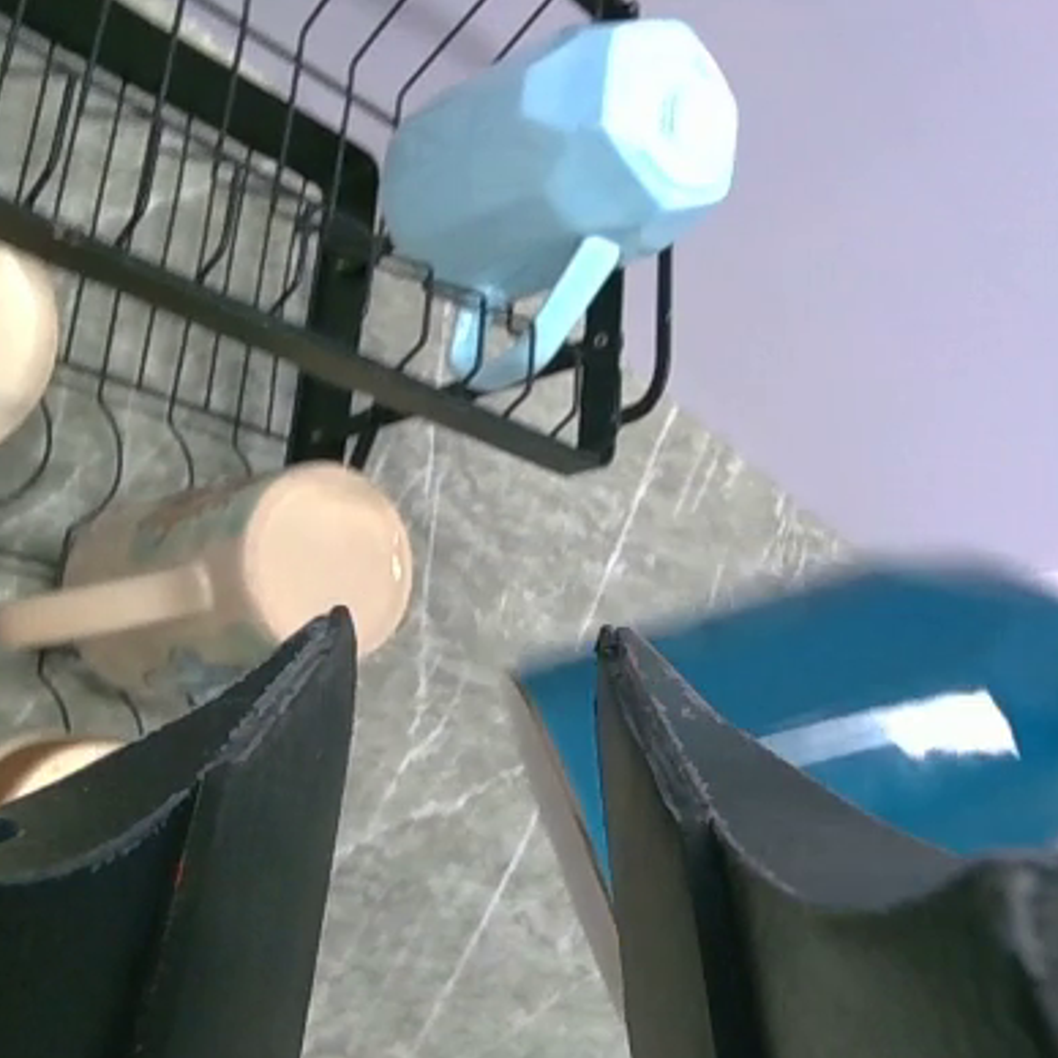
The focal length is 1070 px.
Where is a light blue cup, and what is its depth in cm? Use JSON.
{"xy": [571, 156], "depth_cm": 32.3}
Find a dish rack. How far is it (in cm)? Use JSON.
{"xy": [9, 85], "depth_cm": 49.3}
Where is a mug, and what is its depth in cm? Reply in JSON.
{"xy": [184, 590], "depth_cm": 38.2}
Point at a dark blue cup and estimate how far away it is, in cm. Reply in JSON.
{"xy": [947, 693], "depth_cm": 19.1}
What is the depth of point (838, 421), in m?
0.825
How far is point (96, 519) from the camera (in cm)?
47.3
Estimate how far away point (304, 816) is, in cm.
11.6
